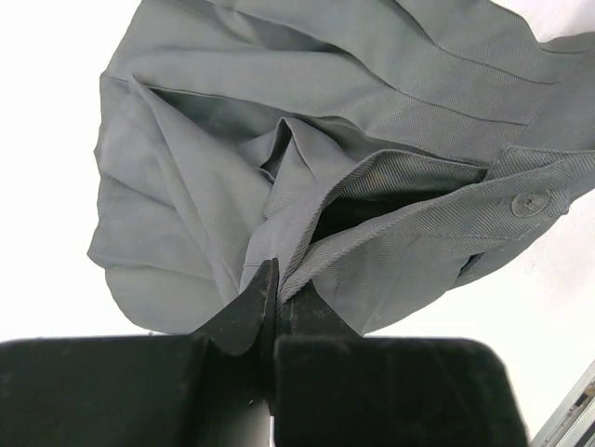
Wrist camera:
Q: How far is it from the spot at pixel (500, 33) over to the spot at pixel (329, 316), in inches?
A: 9.8 inches
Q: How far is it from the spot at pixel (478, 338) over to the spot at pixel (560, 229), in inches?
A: 4.0 inches
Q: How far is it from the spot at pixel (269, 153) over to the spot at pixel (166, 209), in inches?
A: 4.3 inches
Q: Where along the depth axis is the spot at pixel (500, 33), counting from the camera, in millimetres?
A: 241 millimetres
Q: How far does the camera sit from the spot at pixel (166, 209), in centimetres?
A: 31.2 centimetres
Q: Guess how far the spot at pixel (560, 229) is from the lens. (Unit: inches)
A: 10.5 inches
